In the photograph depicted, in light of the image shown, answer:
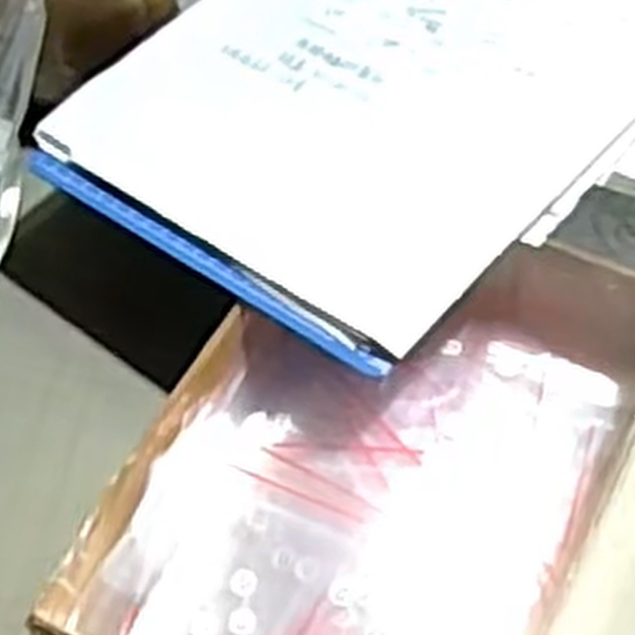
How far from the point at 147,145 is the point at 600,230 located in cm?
23.0

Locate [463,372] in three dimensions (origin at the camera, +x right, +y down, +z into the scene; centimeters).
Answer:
(6.6, 2.5, 57.9)

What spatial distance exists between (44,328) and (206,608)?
0.592 ft

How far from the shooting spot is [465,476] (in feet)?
1.80

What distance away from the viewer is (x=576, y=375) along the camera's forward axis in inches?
22.82

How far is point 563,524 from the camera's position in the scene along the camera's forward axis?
0.54 metres

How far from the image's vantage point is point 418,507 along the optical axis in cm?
54.0

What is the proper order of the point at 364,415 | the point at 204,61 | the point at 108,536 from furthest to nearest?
the point at 204,61, the point at 364,415, the point at 108,536

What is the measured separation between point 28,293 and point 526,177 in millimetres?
256

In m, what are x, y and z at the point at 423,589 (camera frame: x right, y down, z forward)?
(0.043, 0.111, 0.524)

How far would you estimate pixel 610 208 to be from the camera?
655mm

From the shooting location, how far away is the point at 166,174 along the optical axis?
594mm

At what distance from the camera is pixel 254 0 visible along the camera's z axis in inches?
25.81

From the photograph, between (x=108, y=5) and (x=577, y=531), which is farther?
(x=108, y=5)

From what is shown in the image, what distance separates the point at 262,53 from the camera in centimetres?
63.0

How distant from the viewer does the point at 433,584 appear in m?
0.52

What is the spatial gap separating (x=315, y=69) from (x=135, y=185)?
105 millimetres

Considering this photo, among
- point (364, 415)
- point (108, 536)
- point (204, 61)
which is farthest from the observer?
point (204, 61)

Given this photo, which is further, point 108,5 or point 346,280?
point 108,5

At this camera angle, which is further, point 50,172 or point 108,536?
point 50,172

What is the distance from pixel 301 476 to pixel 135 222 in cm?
13.5

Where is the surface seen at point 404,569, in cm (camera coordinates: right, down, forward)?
(3.6, 10.4, 52.7)

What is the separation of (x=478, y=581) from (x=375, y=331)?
111 millimetres
